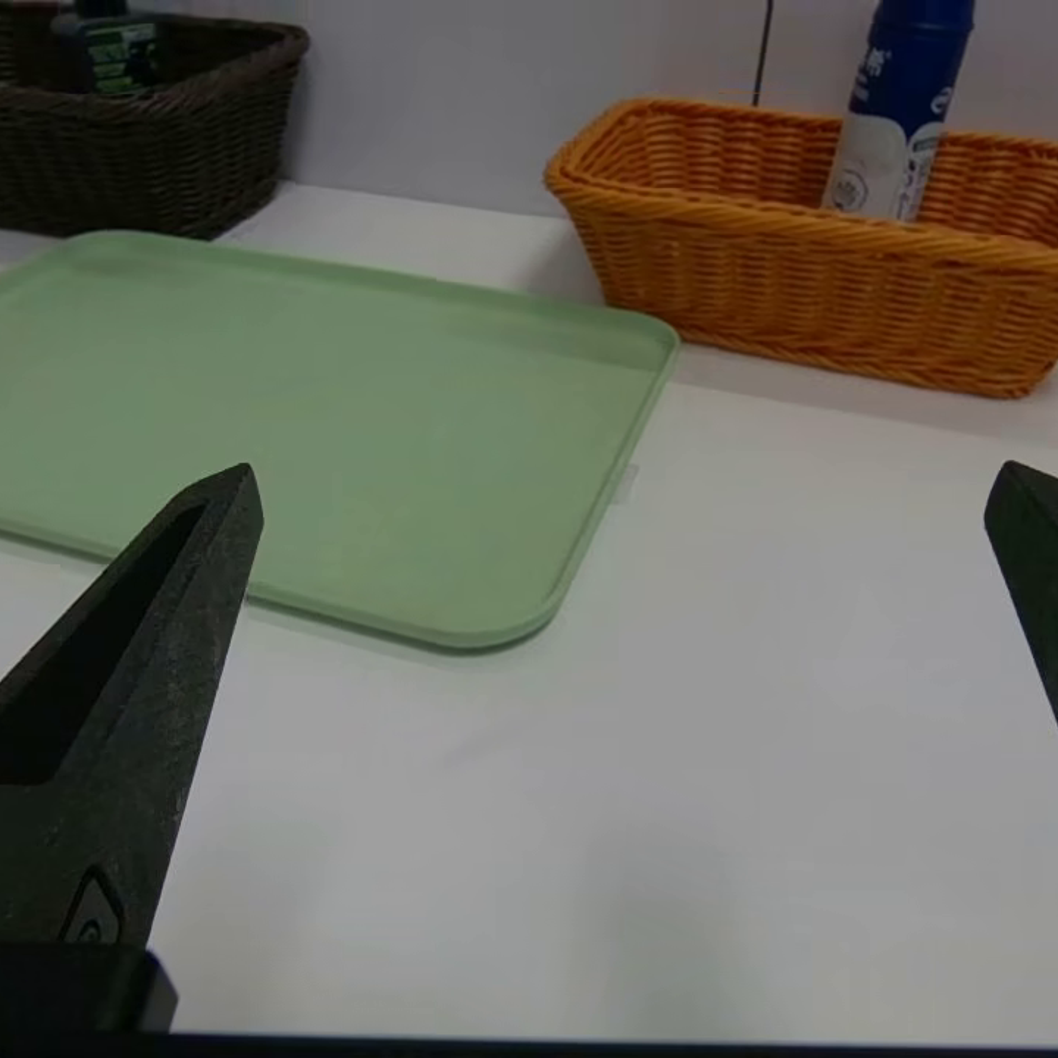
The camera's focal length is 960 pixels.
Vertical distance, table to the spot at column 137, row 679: 168 mm
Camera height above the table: 230 mm
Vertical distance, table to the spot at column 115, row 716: 168 mm
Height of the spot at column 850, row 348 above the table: 15 mm
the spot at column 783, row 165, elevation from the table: 61 mm
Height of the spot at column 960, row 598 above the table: 0 mm
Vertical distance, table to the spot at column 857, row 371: 0 mm
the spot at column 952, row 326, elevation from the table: 40 mm
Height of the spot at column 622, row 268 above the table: 42 mm
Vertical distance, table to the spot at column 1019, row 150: 84 mm
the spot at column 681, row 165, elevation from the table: 53 mm
